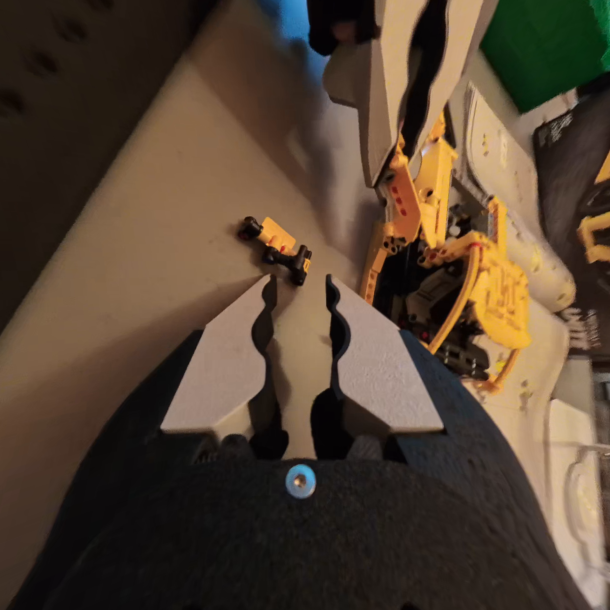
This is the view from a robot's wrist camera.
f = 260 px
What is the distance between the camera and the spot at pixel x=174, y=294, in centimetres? 12.6
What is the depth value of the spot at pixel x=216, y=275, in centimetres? 13.8
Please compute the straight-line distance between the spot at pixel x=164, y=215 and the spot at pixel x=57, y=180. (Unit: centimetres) 3.9
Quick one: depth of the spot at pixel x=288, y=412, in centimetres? 14.8
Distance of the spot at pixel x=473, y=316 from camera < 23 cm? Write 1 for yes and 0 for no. 1
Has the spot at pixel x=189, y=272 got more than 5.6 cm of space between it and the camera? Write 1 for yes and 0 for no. 1
